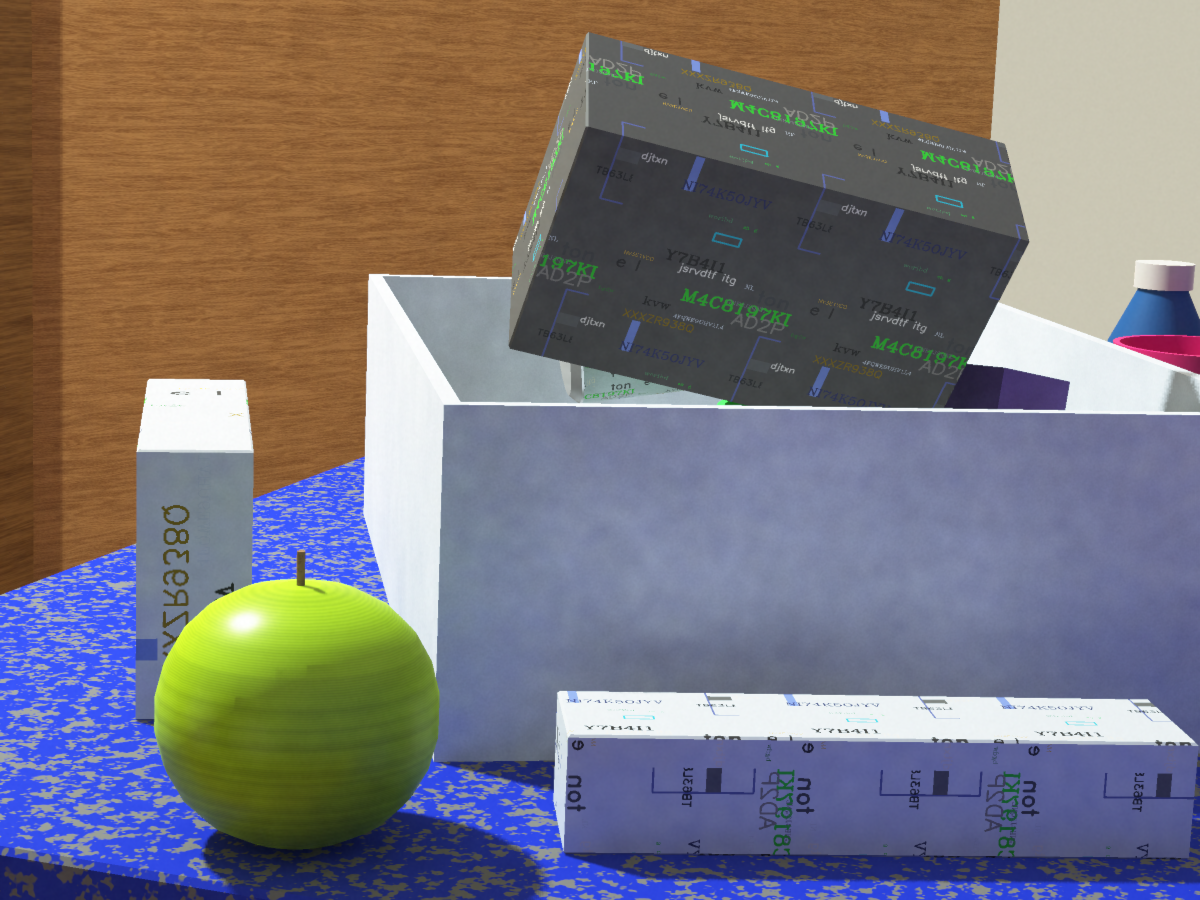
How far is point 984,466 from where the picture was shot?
2.560 feet

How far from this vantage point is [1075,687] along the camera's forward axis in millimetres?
800

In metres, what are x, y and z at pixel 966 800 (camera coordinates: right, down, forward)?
(0.110, 0.105, 0.693)

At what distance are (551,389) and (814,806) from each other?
0.493 meters

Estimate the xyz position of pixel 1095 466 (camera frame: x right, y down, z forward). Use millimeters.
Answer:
(168, 6, 786)

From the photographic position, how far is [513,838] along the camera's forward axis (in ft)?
2.290

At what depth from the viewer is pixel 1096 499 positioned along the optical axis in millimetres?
789

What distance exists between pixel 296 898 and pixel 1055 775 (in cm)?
22.8

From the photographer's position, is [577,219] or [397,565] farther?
[397,565]

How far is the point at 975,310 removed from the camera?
0.875 metres

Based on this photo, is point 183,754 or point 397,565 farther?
point 397,565

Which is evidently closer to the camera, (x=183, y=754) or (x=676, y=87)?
(x=183, y=754)

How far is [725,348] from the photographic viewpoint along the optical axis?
88.6 cm

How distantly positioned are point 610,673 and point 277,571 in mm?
295

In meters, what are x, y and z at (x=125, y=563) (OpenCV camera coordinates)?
(-0.211, 0.050, 1.031)

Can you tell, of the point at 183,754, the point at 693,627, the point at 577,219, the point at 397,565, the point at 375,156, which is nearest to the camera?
the point at 183,754

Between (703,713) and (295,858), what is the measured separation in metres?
0.130

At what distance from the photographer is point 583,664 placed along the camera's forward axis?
0.770m

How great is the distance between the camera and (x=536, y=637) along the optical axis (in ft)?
2.514

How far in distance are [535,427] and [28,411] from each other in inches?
136.76

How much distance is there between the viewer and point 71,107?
430.9 cm

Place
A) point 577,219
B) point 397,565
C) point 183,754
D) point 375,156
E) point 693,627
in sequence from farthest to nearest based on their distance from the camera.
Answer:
point 375,156 > point 397,565 > point 577,219 > point 693,627 > point 183,754

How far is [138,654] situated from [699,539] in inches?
7.77
